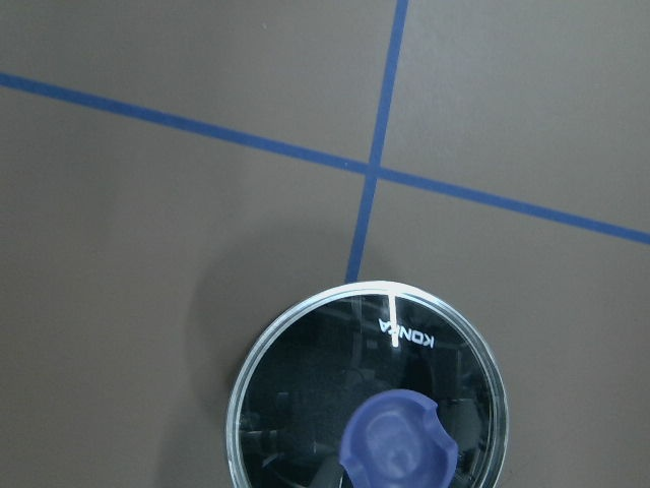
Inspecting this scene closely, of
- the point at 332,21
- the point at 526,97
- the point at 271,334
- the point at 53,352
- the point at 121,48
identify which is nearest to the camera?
the point at 271,334

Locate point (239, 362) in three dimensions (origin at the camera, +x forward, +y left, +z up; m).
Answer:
(0.361, 0.066, -0.089)

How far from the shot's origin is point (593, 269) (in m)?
0.42

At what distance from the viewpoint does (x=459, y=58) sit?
1.345 feet

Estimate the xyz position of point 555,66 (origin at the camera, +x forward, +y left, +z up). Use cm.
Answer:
(42.6, -20.9, 16.3)

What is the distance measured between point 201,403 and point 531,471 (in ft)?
0.92

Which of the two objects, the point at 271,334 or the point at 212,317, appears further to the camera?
the point at 212,317

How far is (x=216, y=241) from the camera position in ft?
1.19

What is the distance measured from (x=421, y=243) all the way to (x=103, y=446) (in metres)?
0.29

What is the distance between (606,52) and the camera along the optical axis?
0.44m

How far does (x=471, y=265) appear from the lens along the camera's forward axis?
39.9 cm

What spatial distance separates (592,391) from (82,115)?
476 millimetres

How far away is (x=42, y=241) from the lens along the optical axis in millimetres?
342

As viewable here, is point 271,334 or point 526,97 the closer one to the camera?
point 271,334

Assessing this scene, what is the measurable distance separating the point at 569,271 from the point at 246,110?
1.015 feet

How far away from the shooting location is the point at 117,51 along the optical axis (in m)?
0.36

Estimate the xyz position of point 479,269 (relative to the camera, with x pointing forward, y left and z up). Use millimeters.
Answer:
(400, -131, -20)

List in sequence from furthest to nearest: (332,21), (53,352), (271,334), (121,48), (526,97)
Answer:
(526,97)
(332,21)
(121,48)
(53,352)
(271,334)

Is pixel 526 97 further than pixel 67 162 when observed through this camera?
Yes

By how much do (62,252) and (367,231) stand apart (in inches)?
9.08

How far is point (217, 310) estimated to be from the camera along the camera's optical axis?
14.19 inches

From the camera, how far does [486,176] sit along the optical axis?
0.41 meters
